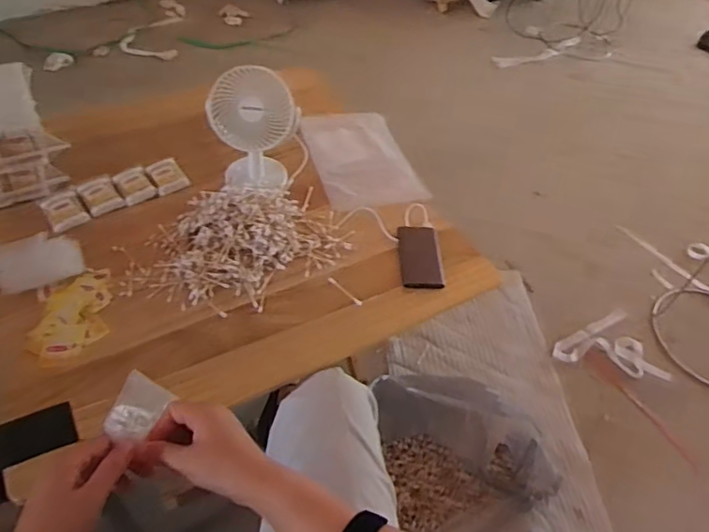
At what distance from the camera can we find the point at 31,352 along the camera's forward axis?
2.775 feet

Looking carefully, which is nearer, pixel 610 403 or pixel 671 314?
pixel 610 403

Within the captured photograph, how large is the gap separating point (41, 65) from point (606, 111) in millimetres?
2224

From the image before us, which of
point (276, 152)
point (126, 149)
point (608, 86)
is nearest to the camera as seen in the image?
point (276, 152)

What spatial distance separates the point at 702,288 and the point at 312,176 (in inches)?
50.15

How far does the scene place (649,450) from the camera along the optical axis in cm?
137.0

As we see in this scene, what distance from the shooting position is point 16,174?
103.5 centimetres

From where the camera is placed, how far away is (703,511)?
1.282 m

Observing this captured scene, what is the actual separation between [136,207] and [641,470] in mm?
1280

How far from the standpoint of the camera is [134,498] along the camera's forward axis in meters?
1.166

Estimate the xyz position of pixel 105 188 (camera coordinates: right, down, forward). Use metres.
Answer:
(-0.463, -0.145, 1.067)

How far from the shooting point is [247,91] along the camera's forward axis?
0.952 m

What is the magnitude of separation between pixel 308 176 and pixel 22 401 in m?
0.599

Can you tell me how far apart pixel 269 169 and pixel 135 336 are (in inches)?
16.07

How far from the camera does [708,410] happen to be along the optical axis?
4.864 feet

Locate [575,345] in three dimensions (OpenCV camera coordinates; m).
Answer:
(0.595, 0.214, 1.537)

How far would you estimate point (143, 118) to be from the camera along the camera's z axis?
4.715 feet

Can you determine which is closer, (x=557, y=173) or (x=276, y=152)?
(x=276, y=152)

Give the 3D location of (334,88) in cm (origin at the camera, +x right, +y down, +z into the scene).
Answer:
(-7.6, -67.4, 216.4)

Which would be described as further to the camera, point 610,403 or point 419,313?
point 610,403

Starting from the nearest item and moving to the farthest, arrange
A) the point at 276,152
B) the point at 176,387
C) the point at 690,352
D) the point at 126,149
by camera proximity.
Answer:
the point at 176,387 → the point at 276,152 → the point at 126,149 → the point at 690,352

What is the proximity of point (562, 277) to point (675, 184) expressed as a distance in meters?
0.658

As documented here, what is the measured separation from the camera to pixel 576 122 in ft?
7.237
